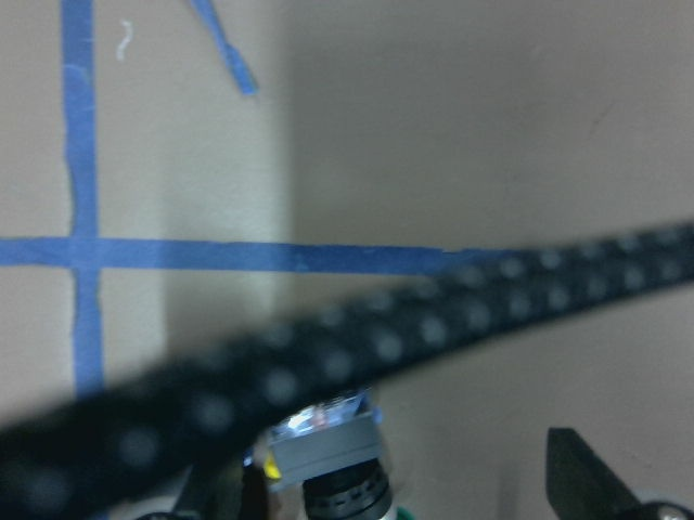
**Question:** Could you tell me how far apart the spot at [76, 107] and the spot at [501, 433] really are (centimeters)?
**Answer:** Approximately 18.6 cm

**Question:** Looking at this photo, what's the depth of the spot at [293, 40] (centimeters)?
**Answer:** Approximately 16.1 cm

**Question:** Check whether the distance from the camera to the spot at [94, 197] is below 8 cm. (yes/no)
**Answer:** No

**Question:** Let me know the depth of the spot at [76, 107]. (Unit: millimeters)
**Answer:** Approximately 161 mm

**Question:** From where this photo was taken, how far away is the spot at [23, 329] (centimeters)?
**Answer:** Approximately 17.1 cm

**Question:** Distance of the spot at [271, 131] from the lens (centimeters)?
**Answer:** Approximately 16.6 cm

